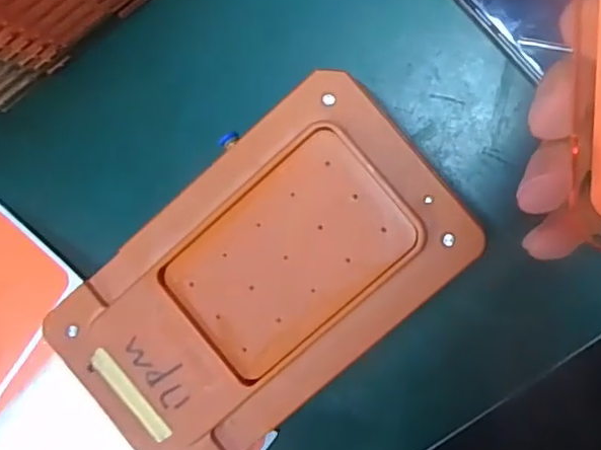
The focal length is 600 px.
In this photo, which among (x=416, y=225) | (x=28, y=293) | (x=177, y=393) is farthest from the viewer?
(x=28, y=293)

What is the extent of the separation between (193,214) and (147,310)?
0.166 ft

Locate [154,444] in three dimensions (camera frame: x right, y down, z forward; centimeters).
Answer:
(-6.7, 10.5, 31.7)

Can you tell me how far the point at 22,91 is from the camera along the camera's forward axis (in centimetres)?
39.2

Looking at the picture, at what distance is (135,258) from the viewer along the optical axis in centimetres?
31.1

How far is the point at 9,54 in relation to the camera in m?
0.349

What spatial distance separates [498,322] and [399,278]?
4.31 inches

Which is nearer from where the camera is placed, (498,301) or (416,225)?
(416,225)

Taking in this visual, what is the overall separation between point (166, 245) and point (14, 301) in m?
0.154

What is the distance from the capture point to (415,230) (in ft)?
0.891

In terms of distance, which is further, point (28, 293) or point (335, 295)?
point (28, 293)

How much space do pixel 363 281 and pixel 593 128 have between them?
143mm

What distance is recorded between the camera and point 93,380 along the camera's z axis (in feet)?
1.066

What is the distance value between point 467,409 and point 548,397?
5.5cm

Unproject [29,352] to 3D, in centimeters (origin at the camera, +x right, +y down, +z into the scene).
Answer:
(-15.6, 7.4, 40.2)

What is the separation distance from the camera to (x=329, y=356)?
28.9 centimetres

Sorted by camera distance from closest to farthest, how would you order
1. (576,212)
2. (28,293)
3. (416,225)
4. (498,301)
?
1. (576,212)
2. (416,225)
3. (498,301)
4. (28,293)

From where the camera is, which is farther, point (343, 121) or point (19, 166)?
point (19, 166)

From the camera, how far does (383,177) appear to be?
27.2 centimetres

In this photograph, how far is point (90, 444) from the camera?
0.410 meters

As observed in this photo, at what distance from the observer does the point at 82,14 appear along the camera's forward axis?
0.351 metres

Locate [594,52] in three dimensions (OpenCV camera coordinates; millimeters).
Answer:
(76, -45, 143)

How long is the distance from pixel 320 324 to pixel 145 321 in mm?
84
